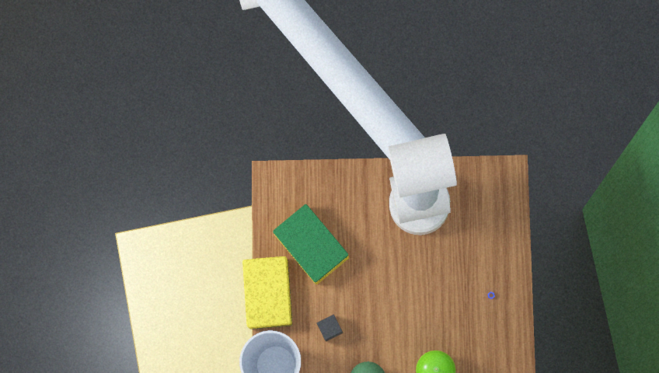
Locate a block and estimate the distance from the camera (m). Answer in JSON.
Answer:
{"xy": [329, 328], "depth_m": 2.281}

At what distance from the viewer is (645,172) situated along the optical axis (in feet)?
7.983

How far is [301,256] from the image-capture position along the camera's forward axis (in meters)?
2.298

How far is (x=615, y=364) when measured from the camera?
314.6cm

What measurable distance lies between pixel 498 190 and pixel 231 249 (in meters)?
0.426

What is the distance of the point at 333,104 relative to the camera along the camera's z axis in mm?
3276

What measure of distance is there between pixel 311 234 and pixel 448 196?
0.760 feet

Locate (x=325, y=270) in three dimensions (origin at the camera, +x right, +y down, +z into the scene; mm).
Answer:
(-7, 128, 2292)

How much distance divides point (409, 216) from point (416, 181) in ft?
0.875

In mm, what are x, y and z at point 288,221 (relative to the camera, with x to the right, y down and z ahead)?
(-63, 53, 2309)

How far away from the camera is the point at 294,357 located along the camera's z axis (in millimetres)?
2280

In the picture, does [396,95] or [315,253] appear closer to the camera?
[315,253]

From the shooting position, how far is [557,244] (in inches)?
125.86

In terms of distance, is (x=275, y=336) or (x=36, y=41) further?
(x=36, y=41)

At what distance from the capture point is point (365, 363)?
225.7cm

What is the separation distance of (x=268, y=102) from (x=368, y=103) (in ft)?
4.190

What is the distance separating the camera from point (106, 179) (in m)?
3.273

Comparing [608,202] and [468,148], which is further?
[468,148]
